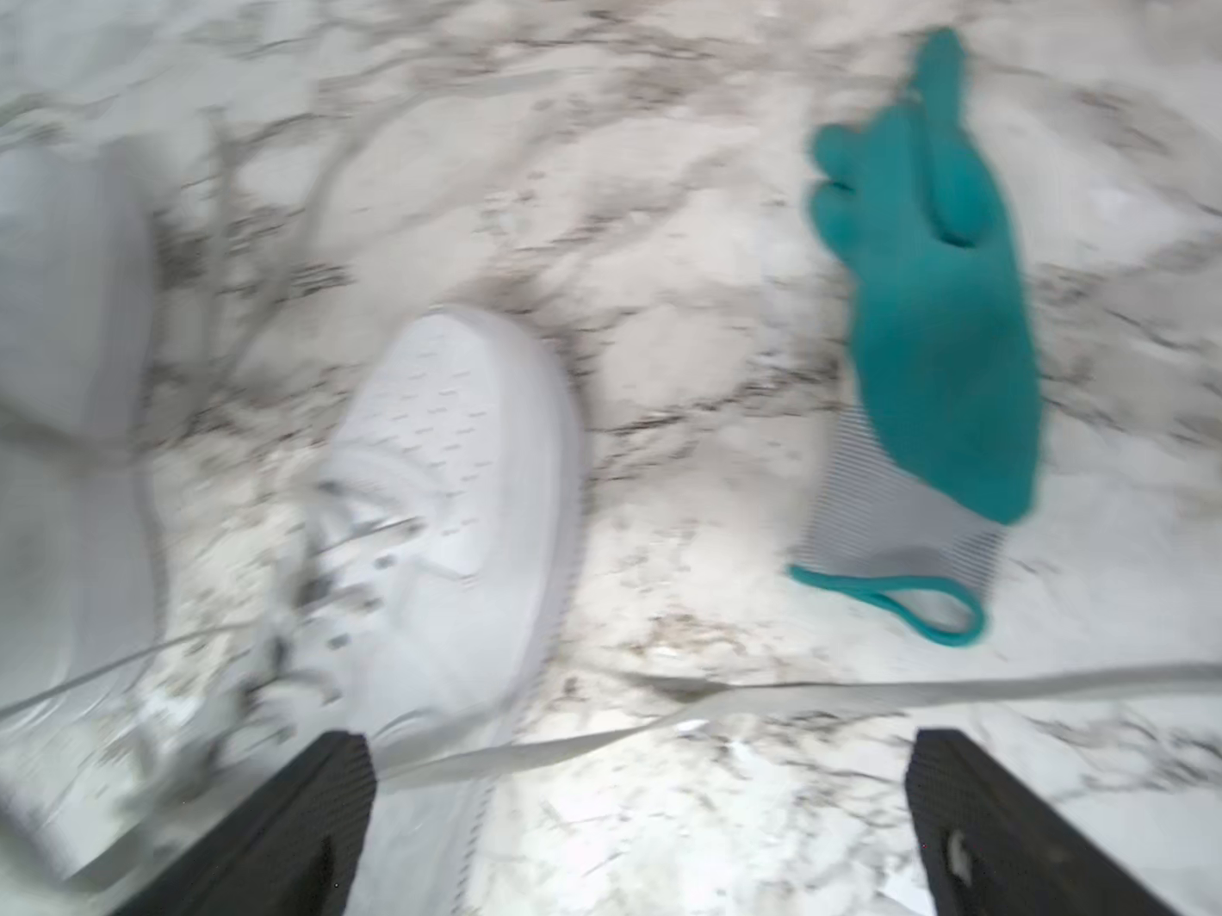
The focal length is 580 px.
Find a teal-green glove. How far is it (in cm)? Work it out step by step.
Position in the image: (940, 310)
Edges: (908, 624), (940, 29)
Span in pixels = √((940 - 908)² + (624 - 29)²) = 596 px
Real span ≈ 20.7 cm
Depth = focal length × real span / span in pixels = 580 × 20.7 / 596 = 20.1 cm
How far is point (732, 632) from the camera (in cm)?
22.5
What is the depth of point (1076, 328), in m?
0.217
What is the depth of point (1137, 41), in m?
0.231
